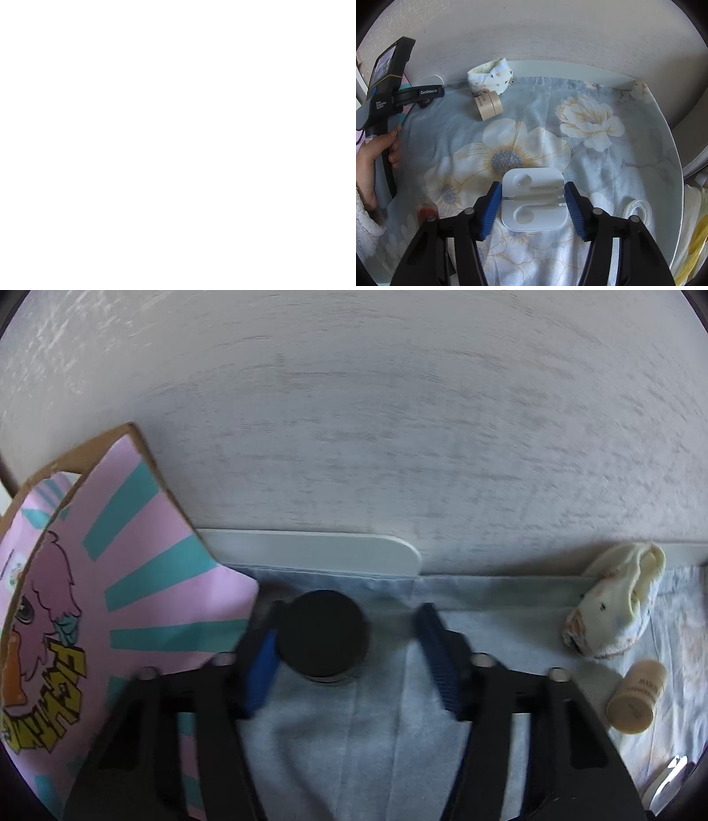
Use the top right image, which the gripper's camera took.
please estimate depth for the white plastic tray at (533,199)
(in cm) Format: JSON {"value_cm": 11.3}
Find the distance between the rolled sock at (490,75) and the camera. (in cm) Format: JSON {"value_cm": 16.3}
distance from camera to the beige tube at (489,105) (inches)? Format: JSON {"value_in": 5.9}
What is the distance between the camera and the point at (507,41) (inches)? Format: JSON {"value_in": 6.2}
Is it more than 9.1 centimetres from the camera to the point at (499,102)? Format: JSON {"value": true}
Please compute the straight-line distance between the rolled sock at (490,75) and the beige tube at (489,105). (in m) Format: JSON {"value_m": 0.051}
